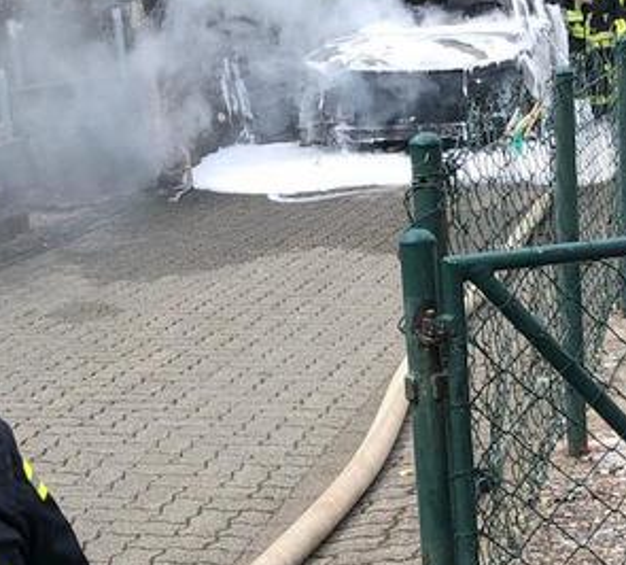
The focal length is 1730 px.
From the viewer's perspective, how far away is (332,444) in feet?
22.7

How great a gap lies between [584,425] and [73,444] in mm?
2627

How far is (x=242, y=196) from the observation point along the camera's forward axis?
1368 centimetres

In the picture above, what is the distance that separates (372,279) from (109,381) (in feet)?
8.32

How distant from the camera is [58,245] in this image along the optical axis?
12.2 meters

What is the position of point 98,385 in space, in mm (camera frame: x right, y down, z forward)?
(-1000, 480, 8062)

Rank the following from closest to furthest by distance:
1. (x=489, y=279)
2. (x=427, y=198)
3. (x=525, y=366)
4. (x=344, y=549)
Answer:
(x=489, y=279) → (x=427, y=198) → (x=525, y=366) → (x=344, y=549)

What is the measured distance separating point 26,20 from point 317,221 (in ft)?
13.5

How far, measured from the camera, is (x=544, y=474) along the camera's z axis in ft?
15.9

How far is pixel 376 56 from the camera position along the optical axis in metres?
14.4

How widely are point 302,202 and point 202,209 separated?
770mm

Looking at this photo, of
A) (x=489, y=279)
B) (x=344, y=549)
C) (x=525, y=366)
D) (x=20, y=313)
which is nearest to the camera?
(x=489, y=279)

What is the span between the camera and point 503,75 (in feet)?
46.5

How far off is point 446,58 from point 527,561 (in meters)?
10.2

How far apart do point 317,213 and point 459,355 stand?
969 centimetres

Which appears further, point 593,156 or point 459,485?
point 593,156

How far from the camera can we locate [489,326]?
3.79 metres

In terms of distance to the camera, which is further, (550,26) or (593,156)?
(550,26)

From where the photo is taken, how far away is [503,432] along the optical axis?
3.97 meters

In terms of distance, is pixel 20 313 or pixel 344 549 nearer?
pixel 344 549

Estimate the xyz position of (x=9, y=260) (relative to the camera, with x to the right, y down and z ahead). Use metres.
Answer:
(-2.06, -0.15, 11.68)

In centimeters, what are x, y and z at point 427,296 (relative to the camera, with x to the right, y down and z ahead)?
(19, 2, 291)

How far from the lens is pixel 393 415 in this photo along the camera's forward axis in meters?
6.65
